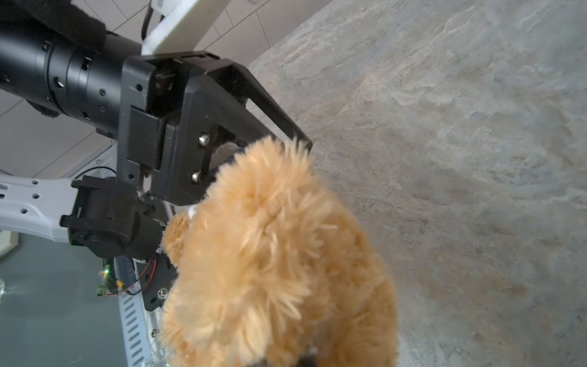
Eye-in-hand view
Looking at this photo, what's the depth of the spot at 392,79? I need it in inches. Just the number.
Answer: 17.9
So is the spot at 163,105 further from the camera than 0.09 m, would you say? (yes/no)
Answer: yes
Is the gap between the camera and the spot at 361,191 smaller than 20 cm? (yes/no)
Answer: no
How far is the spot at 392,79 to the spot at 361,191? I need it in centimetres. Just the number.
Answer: 20.0
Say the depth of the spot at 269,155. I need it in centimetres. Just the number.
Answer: 9.5
